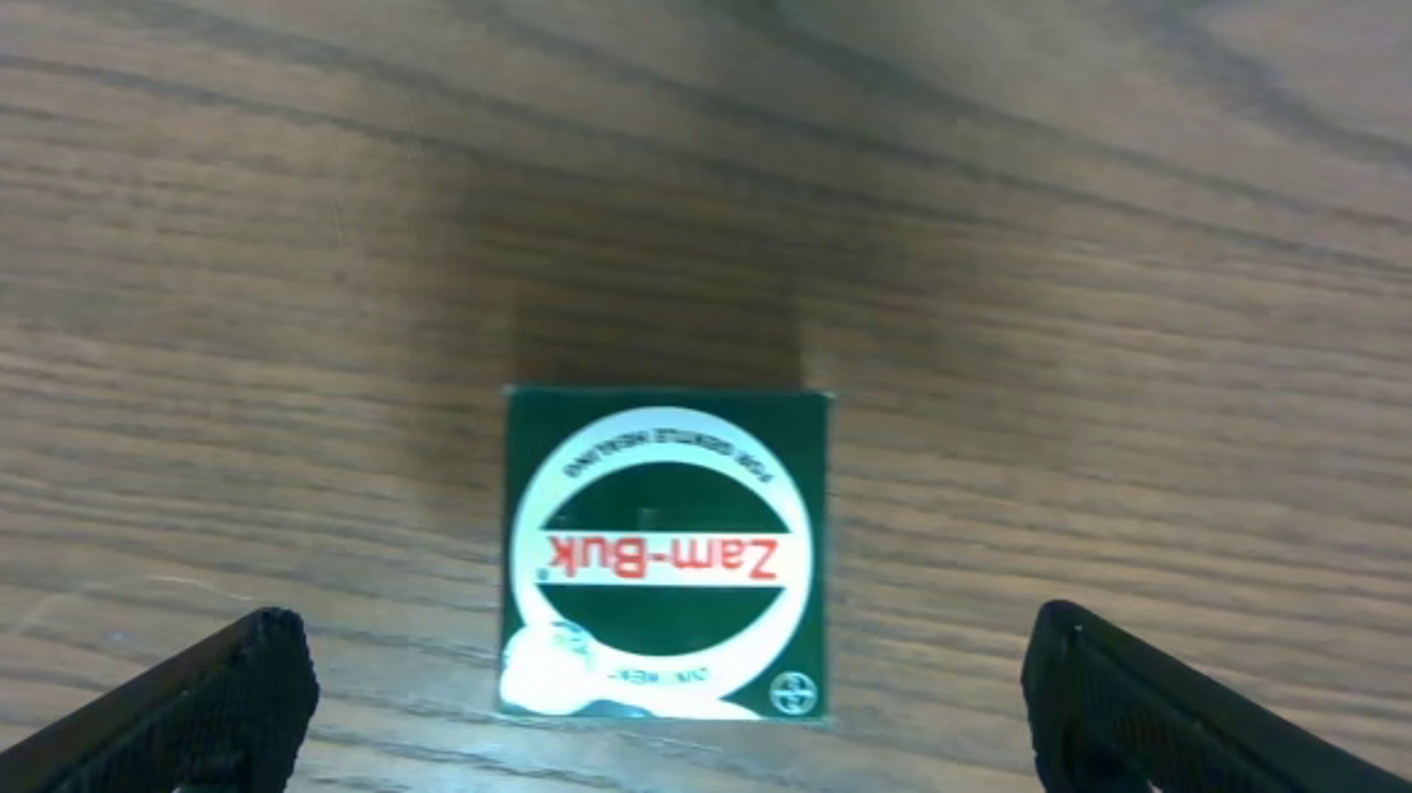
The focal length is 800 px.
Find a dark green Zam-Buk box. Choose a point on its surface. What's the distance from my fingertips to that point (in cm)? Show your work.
Where the fingertips would meet: pixel (642, 650), depth ≈ 9.5 cm
Dark green Zam-Buk box: pixel (661, 588), depth ≈ 14.7 cm
Ahead = object depth − fingertip depth = 14.7 − 9.5 = 5.2 cm
Right of the fingertips ≈ 0.3 cm
Down from the fingertips ≈ 0.7 cm
Distance = √(ahead² + right² + down²) = √(5.2² + 0.3² + 0.7²) = 5.3 cm
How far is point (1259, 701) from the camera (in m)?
0.176
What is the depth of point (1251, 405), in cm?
18.3
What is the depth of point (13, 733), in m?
0.167
